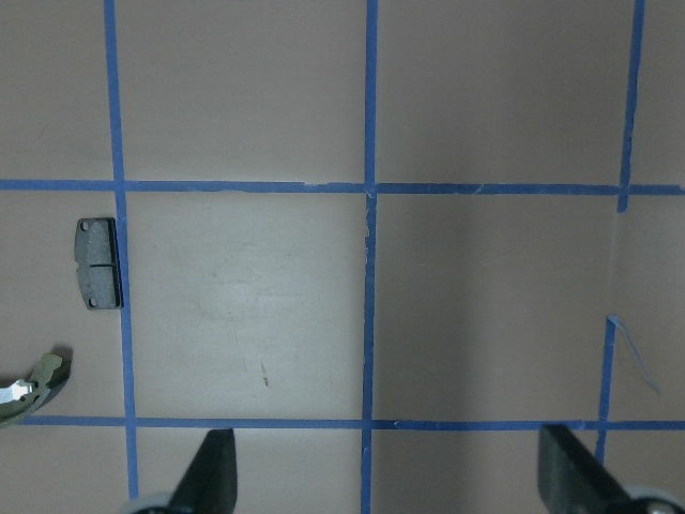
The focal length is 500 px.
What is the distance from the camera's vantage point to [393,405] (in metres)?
0.506

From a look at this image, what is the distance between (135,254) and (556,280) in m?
0.413

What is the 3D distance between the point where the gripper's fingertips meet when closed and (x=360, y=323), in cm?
33.4

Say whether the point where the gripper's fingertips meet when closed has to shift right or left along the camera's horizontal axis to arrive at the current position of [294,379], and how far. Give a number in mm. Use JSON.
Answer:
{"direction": "left", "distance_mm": 64}

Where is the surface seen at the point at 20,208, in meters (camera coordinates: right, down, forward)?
(-0.313, -0.049, 0.478)

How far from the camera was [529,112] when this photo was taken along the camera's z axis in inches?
18.36

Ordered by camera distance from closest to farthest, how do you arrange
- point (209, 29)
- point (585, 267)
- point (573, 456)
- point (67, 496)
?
point (573, 456)
point (209, 29)
point (585, 267)
point (67, 496)

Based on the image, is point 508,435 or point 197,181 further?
point 508,435

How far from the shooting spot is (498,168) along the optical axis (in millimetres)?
473

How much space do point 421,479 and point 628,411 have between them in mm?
224

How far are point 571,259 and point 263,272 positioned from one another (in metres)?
0.301

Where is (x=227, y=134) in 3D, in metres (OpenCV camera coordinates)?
(-0.111, -0.118, 0.469)

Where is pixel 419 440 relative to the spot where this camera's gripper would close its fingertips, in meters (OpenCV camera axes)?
(0.063, 0.129, 0.351)

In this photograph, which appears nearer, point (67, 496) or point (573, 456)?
point (573, 456)

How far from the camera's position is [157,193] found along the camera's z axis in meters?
0.477

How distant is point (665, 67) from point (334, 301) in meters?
0.381

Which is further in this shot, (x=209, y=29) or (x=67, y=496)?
(x=67, y=496)

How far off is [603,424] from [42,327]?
0.576 meters

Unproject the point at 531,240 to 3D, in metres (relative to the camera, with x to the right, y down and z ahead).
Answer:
(0.181, -0.018, 0.483)

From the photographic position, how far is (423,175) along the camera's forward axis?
47.4cm

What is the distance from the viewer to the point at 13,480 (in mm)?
517

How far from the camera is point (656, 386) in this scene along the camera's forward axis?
19.81 inches

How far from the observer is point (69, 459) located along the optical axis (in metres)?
0.514

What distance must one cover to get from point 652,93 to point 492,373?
306mm

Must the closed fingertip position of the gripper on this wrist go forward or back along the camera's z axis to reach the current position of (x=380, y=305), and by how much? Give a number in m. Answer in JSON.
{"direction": "forward", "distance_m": 0.332}

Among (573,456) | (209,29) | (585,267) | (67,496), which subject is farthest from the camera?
(67,496)

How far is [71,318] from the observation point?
1.619ft
